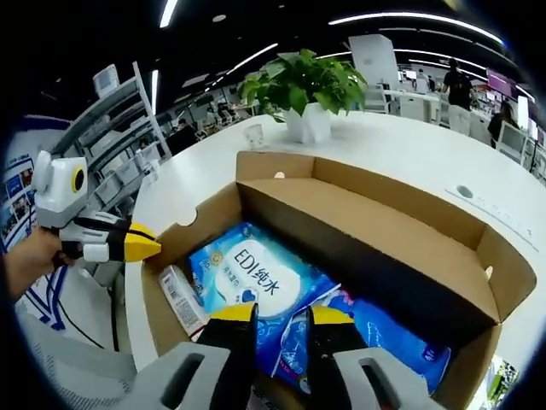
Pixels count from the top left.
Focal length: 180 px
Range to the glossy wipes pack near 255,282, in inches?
6.7
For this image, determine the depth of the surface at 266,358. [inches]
4.1
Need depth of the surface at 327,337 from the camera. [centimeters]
6.7
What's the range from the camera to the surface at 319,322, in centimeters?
8.0
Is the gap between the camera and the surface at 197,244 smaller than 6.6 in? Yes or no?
no
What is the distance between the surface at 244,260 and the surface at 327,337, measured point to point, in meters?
0.143
